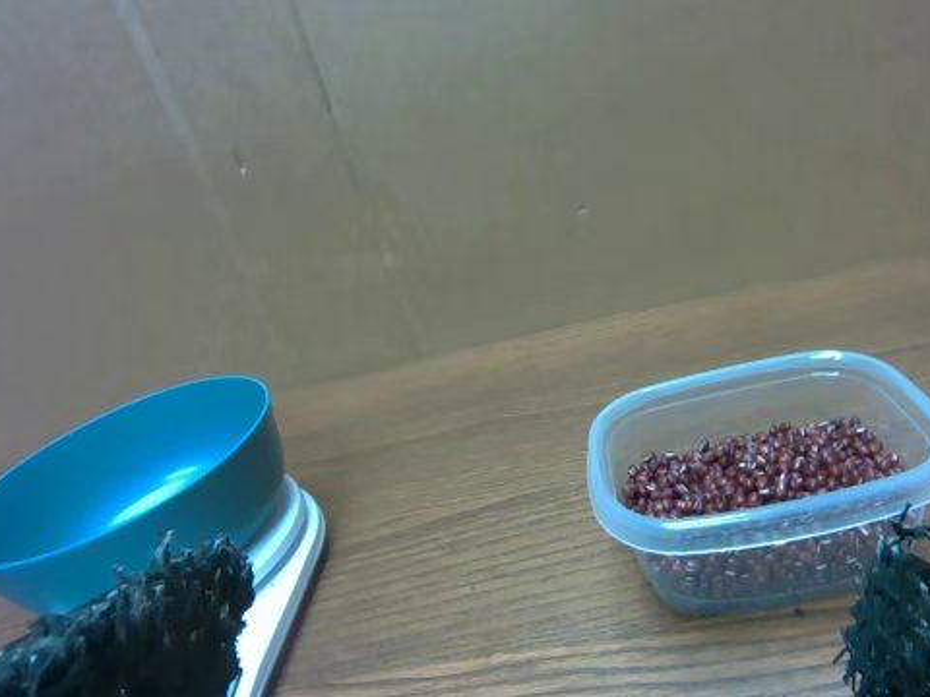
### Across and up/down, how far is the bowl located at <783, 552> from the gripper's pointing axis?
Right 92 mm / down 116 mm

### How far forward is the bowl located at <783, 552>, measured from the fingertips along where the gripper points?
131 mm

